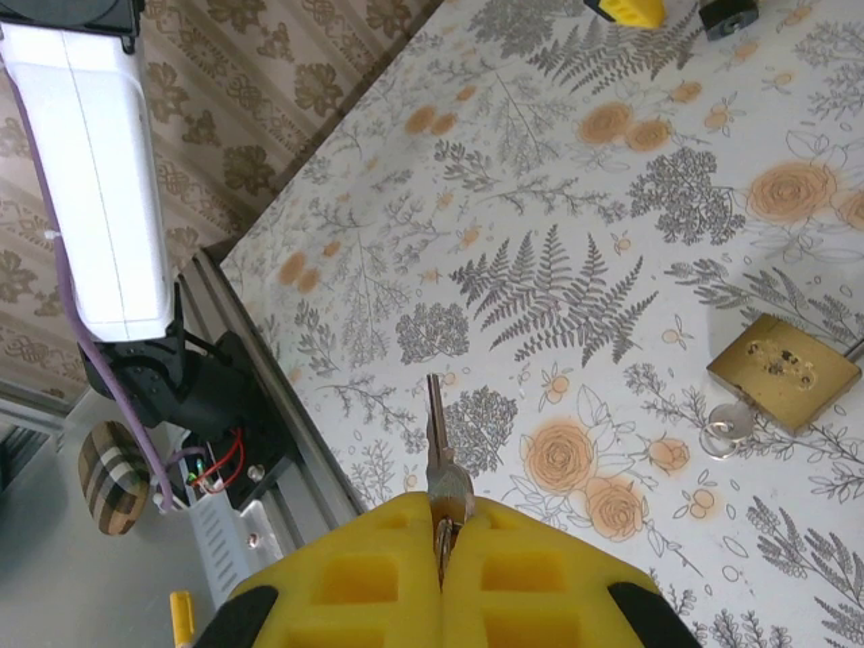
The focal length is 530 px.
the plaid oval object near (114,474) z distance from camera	47.3 centimetres
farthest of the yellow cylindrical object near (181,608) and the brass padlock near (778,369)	the yellow cylindrical object
